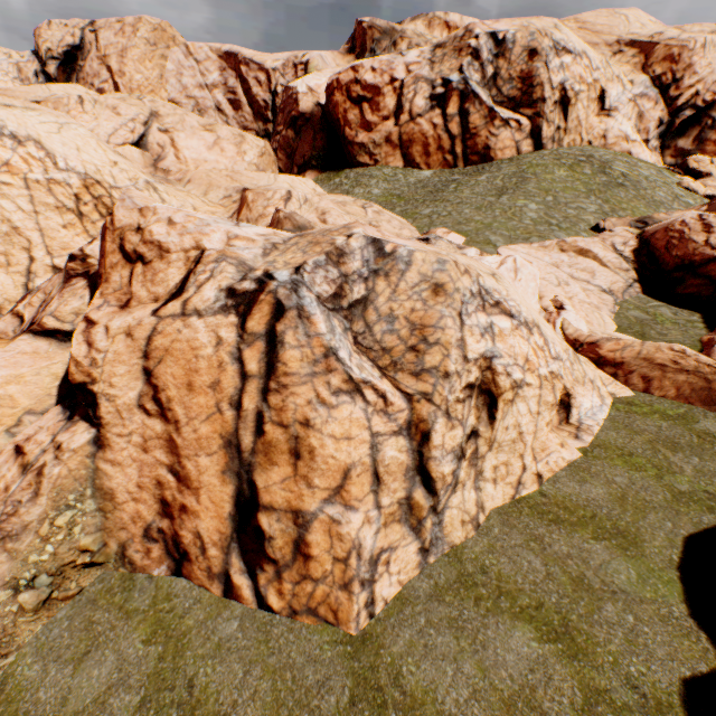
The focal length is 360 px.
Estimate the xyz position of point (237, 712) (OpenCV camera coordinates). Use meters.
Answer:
(-2.33, 6.87, 6.95)

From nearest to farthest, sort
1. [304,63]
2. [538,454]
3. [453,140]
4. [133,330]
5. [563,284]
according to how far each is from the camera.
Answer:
[133,330] → [538,454] → [563,284] → [453,140] → [304,63]

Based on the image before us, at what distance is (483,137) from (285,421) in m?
45.1

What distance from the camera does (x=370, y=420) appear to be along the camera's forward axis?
27.8ft

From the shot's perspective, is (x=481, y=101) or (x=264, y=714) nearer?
(x=264, y=714)

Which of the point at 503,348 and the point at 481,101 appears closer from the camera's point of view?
the point at 503,348

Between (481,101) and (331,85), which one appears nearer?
(481,101)

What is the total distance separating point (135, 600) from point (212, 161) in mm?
38520

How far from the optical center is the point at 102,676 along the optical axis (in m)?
7.70

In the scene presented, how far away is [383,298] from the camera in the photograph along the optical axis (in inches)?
382

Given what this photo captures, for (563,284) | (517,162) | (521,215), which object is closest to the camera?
(563,284)

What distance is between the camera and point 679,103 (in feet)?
156

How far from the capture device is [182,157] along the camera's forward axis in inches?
1395

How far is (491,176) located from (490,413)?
3578 centimetres

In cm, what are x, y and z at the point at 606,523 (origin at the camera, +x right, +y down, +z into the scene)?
(645, 428, 928)

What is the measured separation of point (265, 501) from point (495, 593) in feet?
18.7

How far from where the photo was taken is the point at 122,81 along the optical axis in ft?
197

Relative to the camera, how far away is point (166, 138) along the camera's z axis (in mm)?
35094

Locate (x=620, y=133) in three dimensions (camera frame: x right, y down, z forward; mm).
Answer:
(33961, -29037, 46344)

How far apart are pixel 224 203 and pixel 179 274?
19.3 metres

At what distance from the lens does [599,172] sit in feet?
119

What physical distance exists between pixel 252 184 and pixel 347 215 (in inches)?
383

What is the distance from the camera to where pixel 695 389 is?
12812mm
